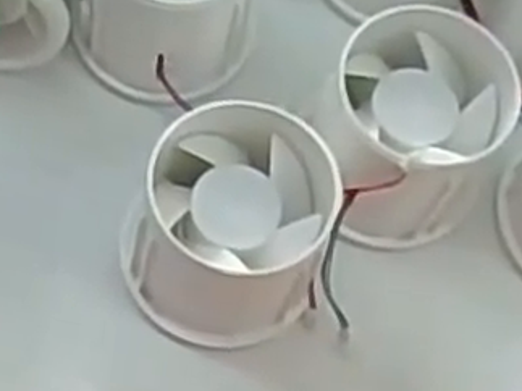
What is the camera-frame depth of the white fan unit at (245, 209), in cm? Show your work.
Opposite edges: (231, 100), (231, 348)
Real size parallel to the image plane ≈ 7.0 cm
Size in the image = 348 - 100 = 248 px
Focal length ≈ 1140 px
Distance = focal length × real size / size in the image = 1140 × 7.0 / 248 = 32.2 cm
